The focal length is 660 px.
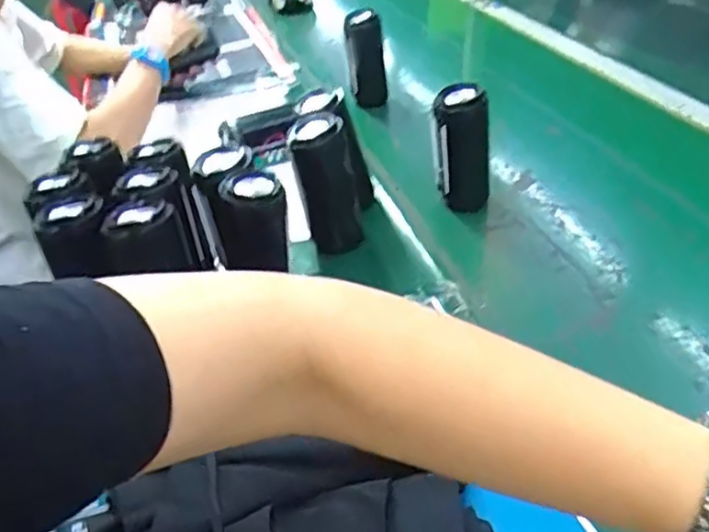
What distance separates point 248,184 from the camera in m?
0.577

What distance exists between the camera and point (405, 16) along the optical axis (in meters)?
1.297

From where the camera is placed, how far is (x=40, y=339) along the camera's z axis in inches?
7.96

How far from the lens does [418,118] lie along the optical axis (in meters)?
1.011

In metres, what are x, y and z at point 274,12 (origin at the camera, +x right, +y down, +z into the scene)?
(-0.172, -0.543, 1.413)

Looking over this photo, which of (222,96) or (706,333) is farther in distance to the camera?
(222,96)

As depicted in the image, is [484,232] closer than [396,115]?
Yes

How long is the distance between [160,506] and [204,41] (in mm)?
780

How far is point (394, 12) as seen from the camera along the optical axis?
130.9 centimetres

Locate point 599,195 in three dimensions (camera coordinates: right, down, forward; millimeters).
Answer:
(291, -84, 788)

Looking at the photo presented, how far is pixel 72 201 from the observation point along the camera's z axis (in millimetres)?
568

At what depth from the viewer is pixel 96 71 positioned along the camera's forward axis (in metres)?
1.116

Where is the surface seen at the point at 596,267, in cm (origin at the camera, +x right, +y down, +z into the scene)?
(25.0, 0.2, 68.4)

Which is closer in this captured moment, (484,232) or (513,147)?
(484,232)

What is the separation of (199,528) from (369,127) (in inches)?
32.44

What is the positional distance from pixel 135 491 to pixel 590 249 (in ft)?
1.710

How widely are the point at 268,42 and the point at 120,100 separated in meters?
0.414

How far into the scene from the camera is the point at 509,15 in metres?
1.298

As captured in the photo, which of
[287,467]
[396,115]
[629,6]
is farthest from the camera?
[629,6]

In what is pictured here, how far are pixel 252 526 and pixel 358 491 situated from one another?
0.065 m

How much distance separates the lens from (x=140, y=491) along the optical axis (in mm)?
395

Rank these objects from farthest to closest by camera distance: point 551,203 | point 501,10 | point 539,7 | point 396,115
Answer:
point 539,7 → point 501,10 → point 396,115 → point 551,203

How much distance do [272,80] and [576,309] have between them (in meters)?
0.641
